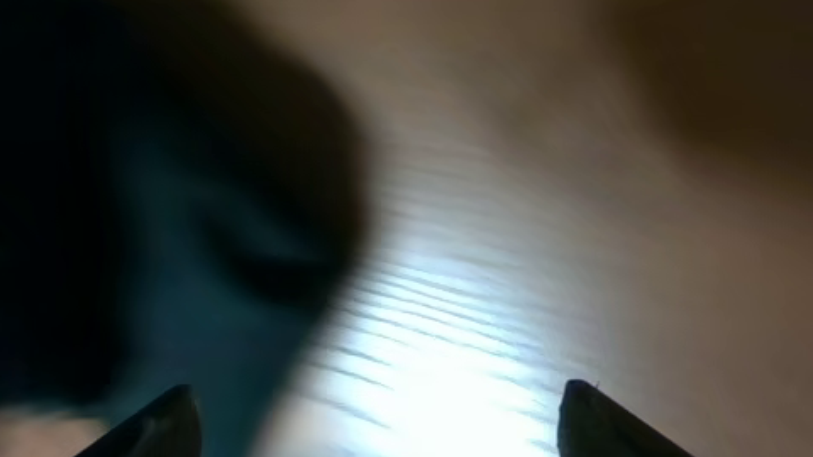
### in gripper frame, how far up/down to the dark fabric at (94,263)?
Down: 1.3 inches.

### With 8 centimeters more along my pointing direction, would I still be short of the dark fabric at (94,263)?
Yes.

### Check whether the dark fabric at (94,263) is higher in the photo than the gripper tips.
Yes.

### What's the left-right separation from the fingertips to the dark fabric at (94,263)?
Left: 4.4 inches.

